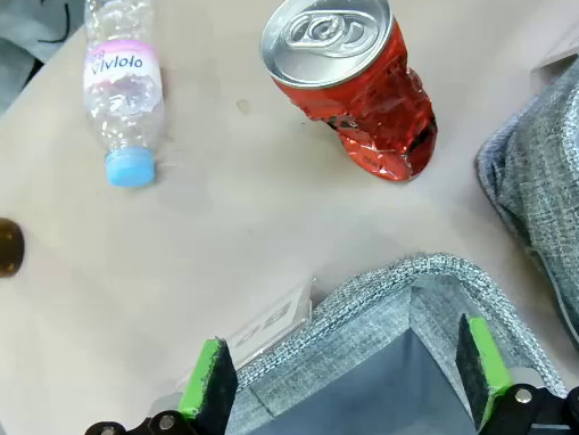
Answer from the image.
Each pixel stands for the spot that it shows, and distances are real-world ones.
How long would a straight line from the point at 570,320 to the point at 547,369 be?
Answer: ~49 mm
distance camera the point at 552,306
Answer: ~212 mm
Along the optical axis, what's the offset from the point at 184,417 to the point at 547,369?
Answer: ~44 mm
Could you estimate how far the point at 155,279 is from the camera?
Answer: ~273 mm
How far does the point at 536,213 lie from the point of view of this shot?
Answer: ~165 mm
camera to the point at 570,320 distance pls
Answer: ~170 mm
